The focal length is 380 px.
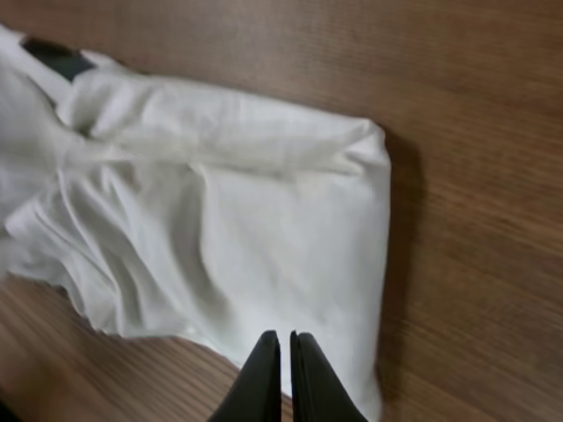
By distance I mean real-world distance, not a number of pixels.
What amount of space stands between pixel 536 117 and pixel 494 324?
91mm

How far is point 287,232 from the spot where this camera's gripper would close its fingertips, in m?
0.107

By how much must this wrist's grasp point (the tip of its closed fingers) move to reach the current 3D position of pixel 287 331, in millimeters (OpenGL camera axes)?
(1, -31, -113)

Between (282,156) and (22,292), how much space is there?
305 mm

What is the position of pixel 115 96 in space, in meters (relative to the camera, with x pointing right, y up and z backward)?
(-0.109, 0.075, -0.252)

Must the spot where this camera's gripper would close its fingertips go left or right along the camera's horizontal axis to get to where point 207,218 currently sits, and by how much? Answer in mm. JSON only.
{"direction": "left", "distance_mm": 46}

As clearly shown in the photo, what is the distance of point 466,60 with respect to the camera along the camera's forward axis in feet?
0.520

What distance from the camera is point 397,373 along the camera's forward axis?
194 millimetres

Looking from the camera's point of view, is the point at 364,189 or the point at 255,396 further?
the point at 364,189

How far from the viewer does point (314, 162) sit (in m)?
0.195

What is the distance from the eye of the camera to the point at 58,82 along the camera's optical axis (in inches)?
10.99

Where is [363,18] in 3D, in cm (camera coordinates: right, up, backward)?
(3.8, 9.1, -17.6)

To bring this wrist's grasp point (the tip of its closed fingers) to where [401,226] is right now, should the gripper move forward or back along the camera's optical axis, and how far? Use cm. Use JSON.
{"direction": "forward", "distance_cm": 8.7}

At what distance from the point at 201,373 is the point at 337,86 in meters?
0.206

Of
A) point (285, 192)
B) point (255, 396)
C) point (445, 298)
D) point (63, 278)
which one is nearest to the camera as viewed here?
point (255, 396)

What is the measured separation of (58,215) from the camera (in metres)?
0.259

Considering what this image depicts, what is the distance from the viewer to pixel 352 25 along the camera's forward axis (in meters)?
0.179

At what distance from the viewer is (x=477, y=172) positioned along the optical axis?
16.2cm

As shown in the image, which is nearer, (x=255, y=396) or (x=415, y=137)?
(x=255, y=396)

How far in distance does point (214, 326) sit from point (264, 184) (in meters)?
0.091

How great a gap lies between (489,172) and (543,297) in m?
0.058

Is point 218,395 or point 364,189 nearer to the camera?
point 364,189

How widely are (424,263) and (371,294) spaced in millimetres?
29

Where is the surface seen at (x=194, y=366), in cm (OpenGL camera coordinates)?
(-6.0, -10.7, -26.4)

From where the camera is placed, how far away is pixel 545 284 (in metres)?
0.156

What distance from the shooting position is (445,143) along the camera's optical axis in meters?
0.167

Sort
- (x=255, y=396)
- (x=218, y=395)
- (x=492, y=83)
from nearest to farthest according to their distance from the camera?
(x=255, y=396) < (x=492, y=83) < (x=218, y=395)
